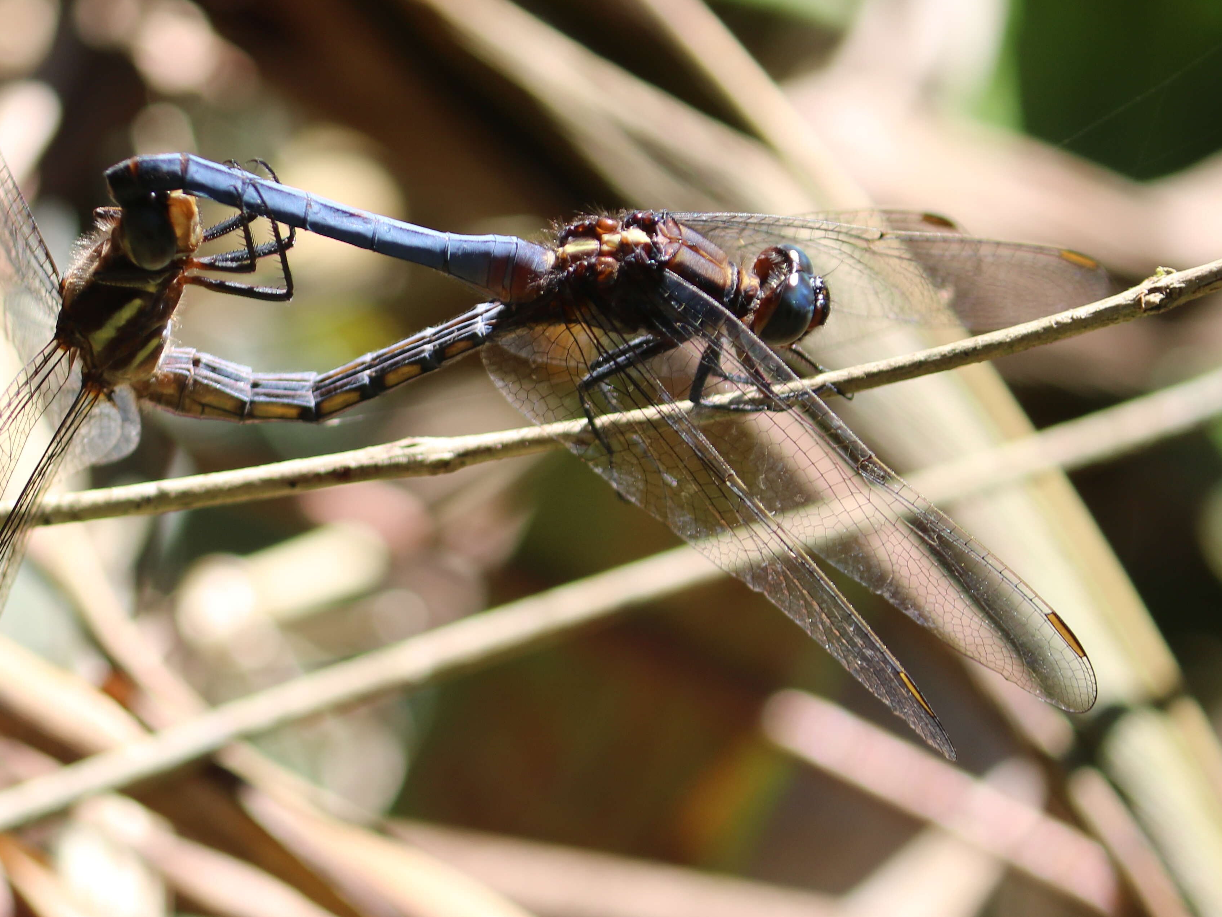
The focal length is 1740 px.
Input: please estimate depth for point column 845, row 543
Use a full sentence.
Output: In this image, the depth of point column 845, row 543 is roughly 0.092 m.
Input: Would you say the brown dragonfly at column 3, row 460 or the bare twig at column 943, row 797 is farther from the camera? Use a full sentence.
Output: Between the brown dragonfly at column 3, row 460 and the bare twig at column 943, row 797, the more distant from the lens is the bare twig.
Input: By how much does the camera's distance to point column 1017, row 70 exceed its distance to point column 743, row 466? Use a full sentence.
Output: The difference in camera distance, point column 1017, row 70 minus point column 743, row 466, is 0.074 m.
